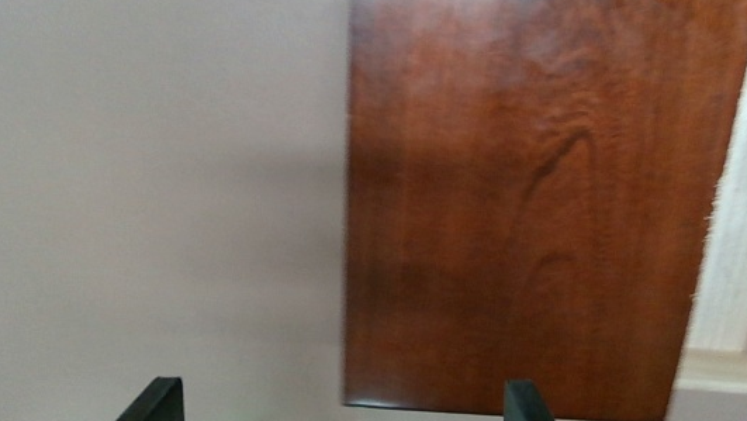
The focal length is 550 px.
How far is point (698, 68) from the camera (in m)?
0.35
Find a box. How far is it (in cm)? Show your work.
Position in the image: (543, 169)
Endpoints: (346, 171), (714, 188)
Span in the image = sqrt((714 - 346)^2 + (188 - 171)^2) = 368 px
True span ≈ 25.1 cm
Depth = focal length * true span / span in the image = 550 * 25.1 / 368 = 37.5 cm
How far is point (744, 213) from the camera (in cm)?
46.3
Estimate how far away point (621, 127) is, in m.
0.36
